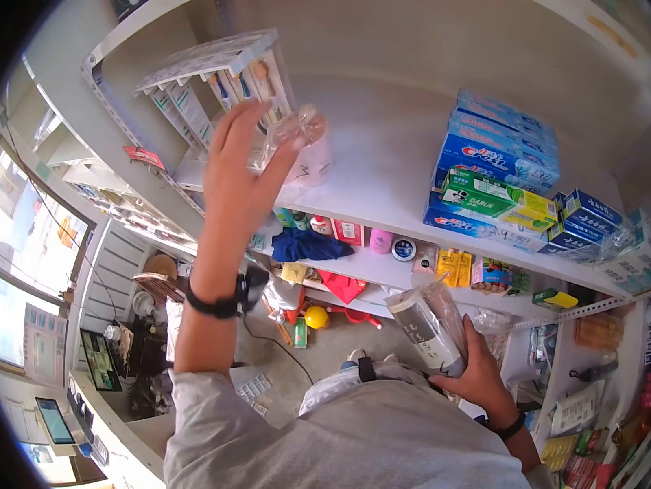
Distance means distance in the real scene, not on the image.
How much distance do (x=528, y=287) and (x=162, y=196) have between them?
1.906m

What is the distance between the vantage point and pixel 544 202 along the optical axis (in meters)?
0.260

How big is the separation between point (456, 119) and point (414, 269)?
499 mm

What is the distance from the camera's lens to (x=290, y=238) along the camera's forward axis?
783 millimetres

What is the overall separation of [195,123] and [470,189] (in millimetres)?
488

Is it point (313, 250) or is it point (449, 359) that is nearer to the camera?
point (449, 359)

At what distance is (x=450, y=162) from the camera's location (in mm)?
337

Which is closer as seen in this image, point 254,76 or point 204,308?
point 204,308

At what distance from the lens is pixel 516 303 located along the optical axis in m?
0.794

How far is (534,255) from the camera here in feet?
1.053

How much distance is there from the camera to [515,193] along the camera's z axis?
27.3cm

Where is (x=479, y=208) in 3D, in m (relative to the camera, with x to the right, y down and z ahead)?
(0.219, -0.054, 0.309)

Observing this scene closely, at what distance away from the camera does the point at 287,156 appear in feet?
0.790

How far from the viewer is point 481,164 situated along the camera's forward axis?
0.311 m

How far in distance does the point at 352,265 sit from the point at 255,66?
0.587 metres

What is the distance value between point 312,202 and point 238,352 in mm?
1795

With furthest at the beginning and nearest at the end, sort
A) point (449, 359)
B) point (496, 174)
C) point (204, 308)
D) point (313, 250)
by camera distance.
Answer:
point (313, 250) > point (449, 359) > point (496, 174) > point (204, 308)

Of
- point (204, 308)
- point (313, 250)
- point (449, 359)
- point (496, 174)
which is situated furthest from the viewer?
point (313, 250)

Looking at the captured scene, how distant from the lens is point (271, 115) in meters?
0.389

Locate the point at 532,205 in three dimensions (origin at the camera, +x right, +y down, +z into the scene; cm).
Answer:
(28.9, -5.9, 26.1)

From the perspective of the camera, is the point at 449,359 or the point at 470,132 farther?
the point at 449,359

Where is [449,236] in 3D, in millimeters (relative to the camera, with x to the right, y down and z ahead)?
(204, -15, 379)

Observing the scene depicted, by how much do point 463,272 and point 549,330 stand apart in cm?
72.7
